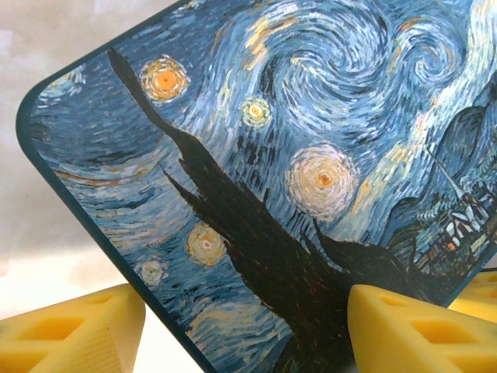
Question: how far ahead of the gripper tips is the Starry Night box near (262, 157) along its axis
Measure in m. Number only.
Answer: 0.014

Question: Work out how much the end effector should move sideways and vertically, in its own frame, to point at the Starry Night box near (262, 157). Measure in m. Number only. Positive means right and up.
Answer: (0.005, 0.042)

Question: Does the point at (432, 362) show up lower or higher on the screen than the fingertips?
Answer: lower

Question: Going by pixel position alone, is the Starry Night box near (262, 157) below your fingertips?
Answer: no

